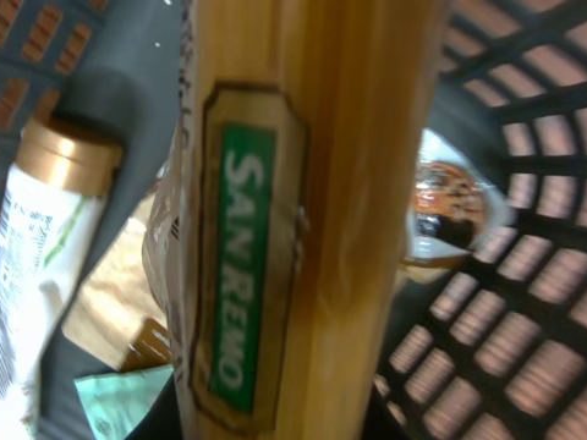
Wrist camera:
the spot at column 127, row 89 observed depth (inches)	8.6
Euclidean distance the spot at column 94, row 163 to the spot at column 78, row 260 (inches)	2.3
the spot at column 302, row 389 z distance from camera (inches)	2.0
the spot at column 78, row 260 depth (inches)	8.2
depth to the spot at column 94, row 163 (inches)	7.6
